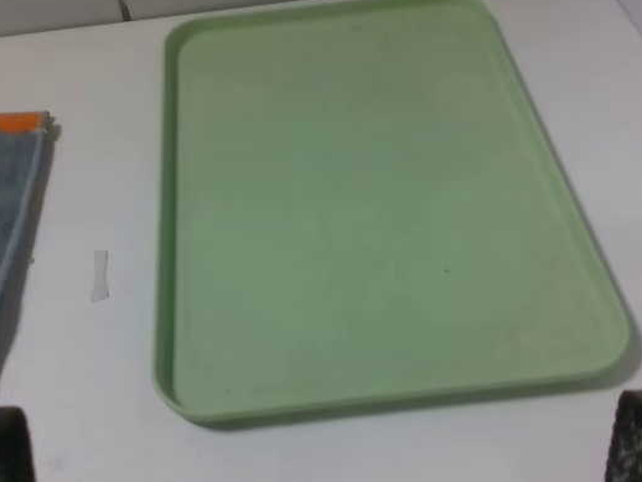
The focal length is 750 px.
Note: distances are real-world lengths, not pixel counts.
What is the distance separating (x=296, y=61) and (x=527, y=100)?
179mm

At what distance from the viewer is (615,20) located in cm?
62.8

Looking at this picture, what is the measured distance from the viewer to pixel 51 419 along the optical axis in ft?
1.349

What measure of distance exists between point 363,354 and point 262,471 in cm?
8.8

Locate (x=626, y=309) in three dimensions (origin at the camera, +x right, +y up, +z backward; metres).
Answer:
(0.178, -0.040, -0.449)

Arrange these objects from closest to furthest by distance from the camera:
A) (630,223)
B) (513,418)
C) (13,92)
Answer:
1. (513,418)
2. (630,223)
3. (13,92)

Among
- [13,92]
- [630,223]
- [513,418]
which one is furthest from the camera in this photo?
[13,92]

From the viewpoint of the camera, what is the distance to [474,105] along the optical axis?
1.852 feet

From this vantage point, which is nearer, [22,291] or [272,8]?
[22,291]

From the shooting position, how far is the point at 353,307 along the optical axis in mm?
453

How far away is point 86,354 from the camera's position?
43.7 cm

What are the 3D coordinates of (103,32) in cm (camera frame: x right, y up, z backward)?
(-18.3, 17.5, -63.8)

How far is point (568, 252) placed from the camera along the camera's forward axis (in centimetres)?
47.6

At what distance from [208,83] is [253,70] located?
0.037 m

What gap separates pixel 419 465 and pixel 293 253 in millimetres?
156

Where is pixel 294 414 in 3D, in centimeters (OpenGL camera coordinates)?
(-1.5, -9.5, -41.0)

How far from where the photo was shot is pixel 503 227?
0.491 meters

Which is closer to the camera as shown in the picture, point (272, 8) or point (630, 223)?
point (630, 223)

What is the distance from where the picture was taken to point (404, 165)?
528 mm

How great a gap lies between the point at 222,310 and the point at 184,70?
0.236 metres

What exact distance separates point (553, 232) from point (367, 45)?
8.92 inches

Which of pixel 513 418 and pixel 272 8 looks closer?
pixel 513 418

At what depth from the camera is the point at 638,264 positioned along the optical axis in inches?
18.50
